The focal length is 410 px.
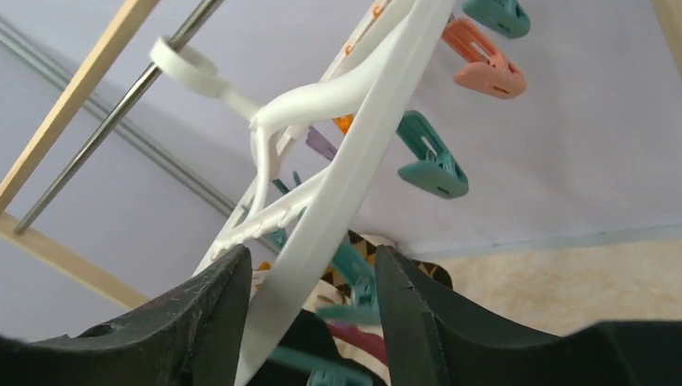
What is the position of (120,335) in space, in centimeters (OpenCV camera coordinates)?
(-3.7, 2.4, 6.6)

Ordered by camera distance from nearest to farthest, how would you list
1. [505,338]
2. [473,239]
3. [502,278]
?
[505,338]
[502,278]
[473,239]

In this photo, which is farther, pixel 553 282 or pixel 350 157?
pixel 553 282

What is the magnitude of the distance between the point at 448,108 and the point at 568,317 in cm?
32.0

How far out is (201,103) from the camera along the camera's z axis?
28.45 inches

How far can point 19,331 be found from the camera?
67.7 cm

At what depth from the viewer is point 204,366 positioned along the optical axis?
0.08 m

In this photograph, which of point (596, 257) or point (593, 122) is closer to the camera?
point (593, 122)

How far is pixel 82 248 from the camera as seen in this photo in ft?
2.52

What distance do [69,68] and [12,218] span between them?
0.46 meters

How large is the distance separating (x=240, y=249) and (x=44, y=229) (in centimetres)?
79.3

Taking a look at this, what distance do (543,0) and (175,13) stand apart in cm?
47.1

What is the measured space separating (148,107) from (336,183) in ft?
2.54

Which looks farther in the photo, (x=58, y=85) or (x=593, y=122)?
(x=58, y=85)

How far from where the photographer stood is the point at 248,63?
601mm

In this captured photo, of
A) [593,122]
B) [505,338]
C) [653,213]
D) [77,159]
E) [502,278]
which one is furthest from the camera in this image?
[502,278]

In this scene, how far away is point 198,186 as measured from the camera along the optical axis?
933mm

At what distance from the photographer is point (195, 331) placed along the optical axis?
0.258 ft

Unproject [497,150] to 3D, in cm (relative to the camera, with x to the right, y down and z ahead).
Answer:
(21.7, -6.0, 57.1)

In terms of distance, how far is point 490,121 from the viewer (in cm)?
53.9

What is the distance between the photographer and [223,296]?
101mm

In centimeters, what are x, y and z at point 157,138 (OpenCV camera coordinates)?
(-40.4, -11.9, 87.1)

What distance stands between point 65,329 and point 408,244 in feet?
2.22
